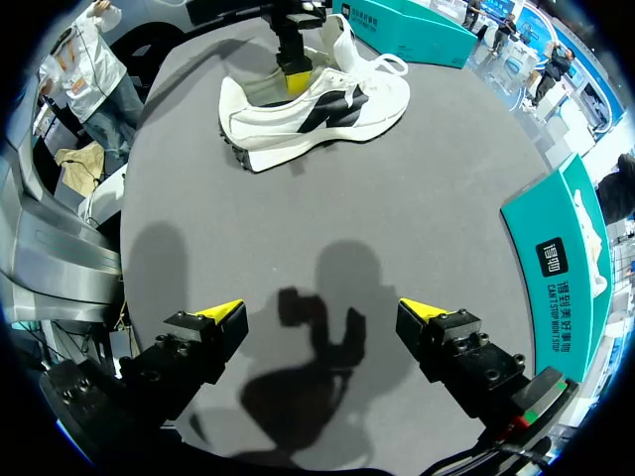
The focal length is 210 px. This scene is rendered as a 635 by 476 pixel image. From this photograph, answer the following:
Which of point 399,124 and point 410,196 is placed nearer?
point 410,196

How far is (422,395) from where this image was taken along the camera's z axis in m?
0.179

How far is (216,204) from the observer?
9.81 inches

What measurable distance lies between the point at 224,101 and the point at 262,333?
25.2cm

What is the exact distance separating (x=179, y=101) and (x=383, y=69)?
0.457m

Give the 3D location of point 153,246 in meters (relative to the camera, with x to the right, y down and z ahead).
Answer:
(-0.241, 0.026, 0.228)

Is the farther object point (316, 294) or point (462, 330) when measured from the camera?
point (316, 294)

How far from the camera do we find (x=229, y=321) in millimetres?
87

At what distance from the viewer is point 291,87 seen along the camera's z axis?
0.187 metres

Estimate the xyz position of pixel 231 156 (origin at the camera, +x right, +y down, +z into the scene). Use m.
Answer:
(-0.131, -0.105, 0.272)

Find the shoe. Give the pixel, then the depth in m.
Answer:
(327, 104), 0.208 m

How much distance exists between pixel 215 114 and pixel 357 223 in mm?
309

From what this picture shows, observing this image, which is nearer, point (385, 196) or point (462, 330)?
point (462, 330)

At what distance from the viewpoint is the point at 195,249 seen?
231 millimetres

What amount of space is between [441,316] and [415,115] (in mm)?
352

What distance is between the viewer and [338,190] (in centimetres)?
25.8

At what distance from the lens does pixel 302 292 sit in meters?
0.221

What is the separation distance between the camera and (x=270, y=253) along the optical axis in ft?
0.763
